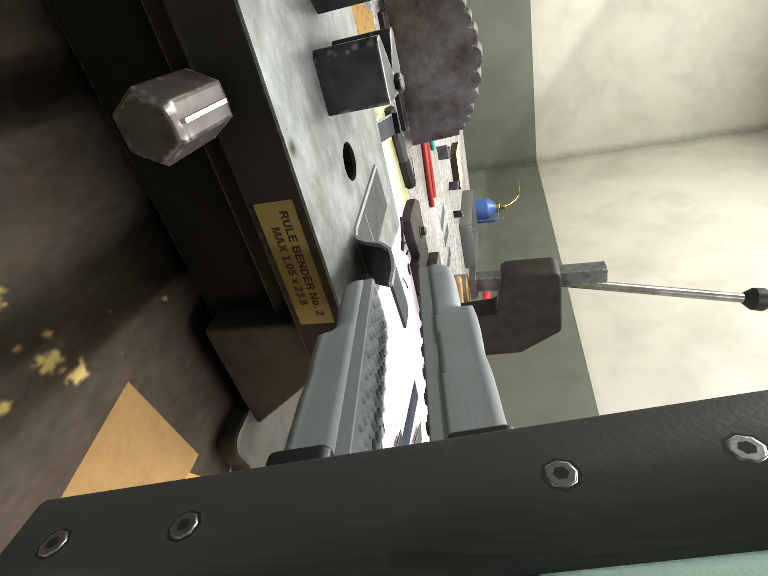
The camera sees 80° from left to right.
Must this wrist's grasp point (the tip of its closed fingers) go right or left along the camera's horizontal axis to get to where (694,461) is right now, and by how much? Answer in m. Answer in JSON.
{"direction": "right", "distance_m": 0.030}

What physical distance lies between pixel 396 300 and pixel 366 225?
5.1 centimetres

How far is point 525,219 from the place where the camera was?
1.750 metres

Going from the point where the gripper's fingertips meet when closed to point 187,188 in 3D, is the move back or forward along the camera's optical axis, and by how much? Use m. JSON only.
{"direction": "forward", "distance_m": 0.020}

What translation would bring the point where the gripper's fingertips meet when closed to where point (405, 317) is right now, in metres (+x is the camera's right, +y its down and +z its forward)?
(0.002, 0.008, 0.019)

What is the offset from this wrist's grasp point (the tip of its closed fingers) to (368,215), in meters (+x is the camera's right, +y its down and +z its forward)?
(-0.013, -0.036, 0.052)

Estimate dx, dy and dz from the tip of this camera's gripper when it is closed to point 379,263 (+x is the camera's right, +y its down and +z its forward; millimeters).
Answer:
(-8, -13, 30)

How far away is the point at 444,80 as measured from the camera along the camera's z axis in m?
0.612

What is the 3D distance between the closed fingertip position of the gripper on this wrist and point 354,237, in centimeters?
4.2

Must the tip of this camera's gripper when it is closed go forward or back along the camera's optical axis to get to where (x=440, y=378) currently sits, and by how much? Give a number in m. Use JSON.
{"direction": "back", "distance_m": 0.057}

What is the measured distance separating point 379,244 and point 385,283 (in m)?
0.022

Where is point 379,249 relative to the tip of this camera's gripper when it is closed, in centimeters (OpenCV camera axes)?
(-0.8, -1.8, 2.4)

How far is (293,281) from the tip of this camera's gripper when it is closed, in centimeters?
4.0

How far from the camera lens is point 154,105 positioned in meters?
0.101

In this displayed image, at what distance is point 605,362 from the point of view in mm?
1083

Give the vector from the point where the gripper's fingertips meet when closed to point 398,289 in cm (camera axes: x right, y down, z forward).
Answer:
(-0.1, -0.3, 1.2)

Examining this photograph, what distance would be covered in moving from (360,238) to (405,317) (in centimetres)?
3.6

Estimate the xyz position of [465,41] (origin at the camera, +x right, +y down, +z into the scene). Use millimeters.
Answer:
(104, -314, 579)

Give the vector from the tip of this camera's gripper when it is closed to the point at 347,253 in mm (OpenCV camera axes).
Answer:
(-20, -17, 25)

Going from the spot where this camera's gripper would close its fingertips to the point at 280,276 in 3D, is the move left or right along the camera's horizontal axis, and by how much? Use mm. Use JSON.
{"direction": "left", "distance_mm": 43}
